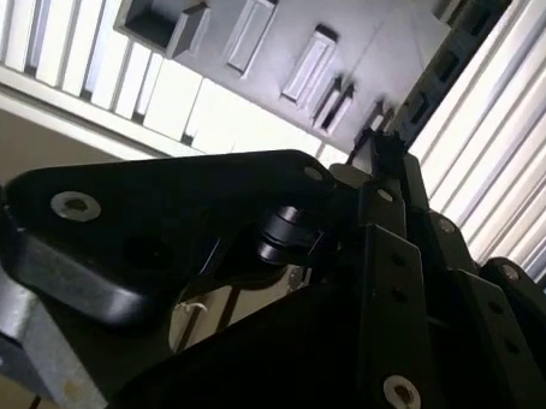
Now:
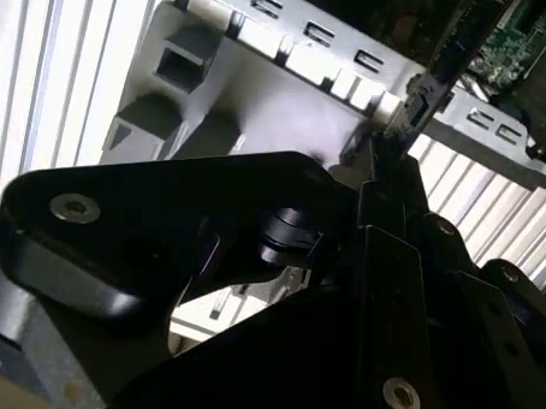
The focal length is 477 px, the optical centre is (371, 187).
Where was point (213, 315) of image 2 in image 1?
hidden
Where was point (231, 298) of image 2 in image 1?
hidden
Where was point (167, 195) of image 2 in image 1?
on the gripper
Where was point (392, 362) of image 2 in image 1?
on the gripper
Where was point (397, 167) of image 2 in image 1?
on the gripper
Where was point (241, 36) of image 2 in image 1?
out of view
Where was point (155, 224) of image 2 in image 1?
on the gripper
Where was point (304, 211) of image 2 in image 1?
on the gripper
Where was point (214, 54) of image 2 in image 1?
out of view
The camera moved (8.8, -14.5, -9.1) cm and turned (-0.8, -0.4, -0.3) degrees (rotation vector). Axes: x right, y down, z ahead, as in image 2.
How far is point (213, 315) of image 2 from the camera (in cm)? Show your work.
Same point in image 1: hidden, so can't triangulate
Estimated depth ≈ 48.8 cm
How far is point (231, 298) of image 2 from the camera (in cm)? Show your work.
Same point in image 1: hidden, so can't triangulate
Estimated depth ≈ 47.6 cm
